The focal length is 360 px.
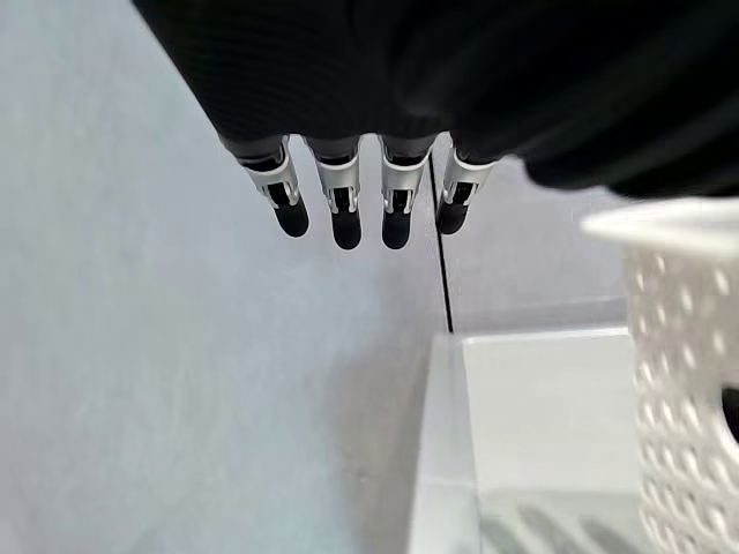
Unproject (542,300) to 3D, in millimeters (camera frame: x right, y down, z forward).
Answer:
(205, 3, 450)

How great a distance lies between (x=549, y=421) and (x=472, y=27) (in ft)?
1.554

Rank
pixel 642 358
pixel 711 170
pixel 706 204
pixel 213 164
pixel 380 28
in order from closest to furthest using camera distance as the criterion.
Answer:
pixel 380 28
pixel 711 170
pixel 706 204
pixel 642 358
pixel 213 164

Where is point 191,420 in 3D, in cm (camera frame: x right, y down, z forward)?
(-31.0, 20.5, 60.5)

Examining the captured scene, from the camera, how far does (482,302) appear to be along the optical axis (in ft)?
1.534

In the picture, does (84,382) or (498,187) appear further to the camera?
(84,382)

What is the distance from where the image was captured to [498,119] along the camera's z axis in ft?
0.274

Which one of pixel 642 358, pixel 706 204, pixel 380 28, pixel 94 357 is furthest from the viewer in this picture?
pixel 94 357

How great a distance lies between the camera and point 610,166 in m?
0.093

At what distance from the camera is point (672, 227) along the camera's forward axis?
0.160 m

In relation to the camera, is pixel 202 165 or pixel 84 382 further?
pixel 84 382

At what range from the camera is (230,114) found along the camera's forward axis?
0.310 ft

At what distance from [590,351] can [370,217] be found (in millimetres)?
317

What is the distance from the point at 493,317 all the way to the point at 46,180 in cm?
72.7

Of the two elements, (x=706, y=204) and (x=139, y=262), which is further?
(x=139, y=262)

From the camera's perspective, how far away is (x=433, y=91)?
0.266ft

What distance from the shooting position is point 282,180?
180mm

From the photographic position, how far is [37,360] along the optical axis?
0.655 metres

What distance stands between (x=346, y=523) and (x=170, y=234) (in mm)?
527

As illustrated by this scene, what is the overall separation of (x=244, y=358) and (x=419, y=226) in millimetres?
335

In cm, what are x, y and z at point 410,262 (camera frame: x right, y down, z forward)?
(4.4, -4.7, 47.9)

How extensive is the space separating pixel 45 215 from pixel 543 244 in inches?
30.24

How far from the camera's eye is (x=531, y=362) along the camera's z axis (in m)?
0.445
